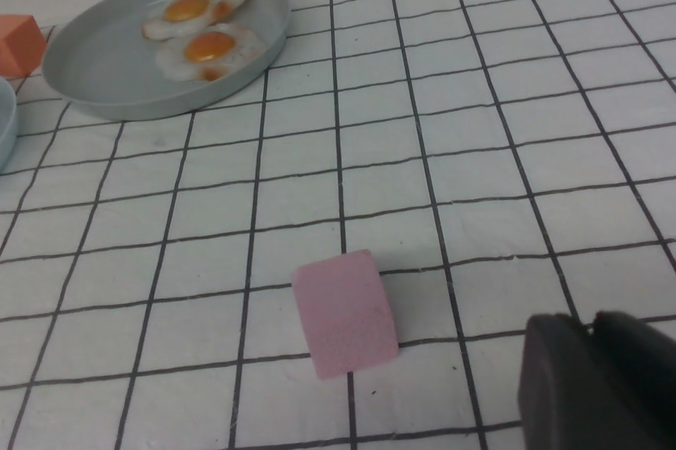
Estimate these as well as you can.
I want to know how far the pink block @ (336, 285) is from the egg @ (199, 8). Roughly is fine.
13 inches.

